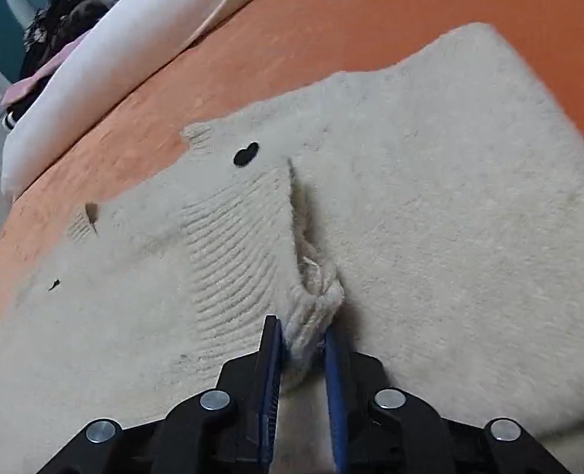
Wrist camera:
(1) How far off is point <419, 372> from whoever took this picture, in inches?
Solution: approx. 4.3 in
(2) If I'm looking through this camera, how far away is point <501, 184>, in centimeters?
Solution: approx. 13.1 cm
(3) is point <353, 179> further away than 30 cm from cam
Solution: nope
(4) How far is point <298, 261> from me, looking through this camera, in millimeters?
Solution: approx. 136 mm
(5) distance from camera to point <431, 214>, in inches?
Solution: approx. 5.7 in
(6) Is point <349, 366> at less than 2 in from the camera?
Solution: nope
